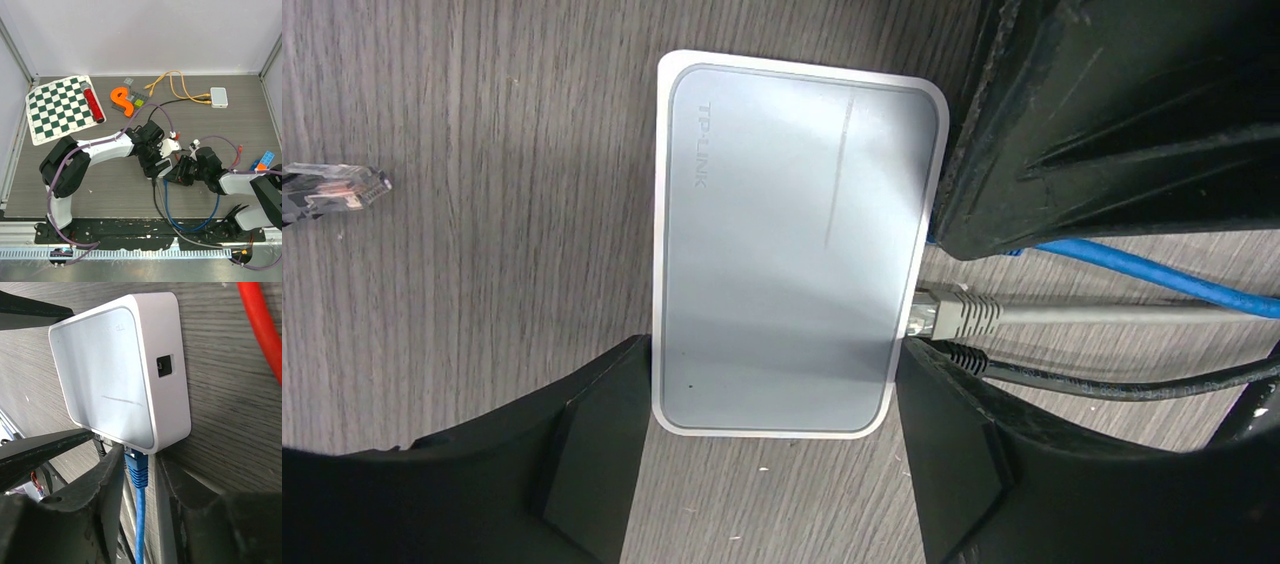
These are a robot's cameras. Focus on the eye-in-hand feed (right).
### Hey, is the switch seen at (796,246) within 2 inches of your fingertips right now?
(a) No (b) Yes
(b)

